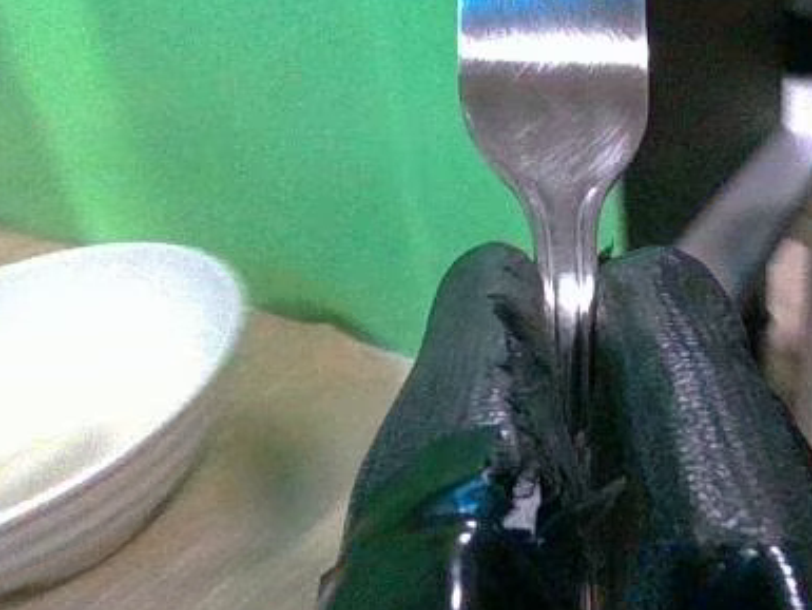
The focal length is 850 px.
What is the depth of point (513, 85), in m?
0.109
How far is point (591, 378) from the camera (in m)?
0.092
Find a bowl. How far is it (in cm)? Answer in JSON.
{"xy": [20, 414], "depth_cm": 30.7}
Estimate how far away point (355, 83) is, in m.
0.264
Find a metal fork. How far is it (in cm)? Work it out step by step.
Position in the image: (553, 72)
Edges: (460, 87), (646, 87)
Size in the image = 646 - 460 = 186 px
Physical size ≈ 2.4 cm
Depth = focal length · physical size / size in the image = 850 · 2.4 / 186 = 11.0 cm
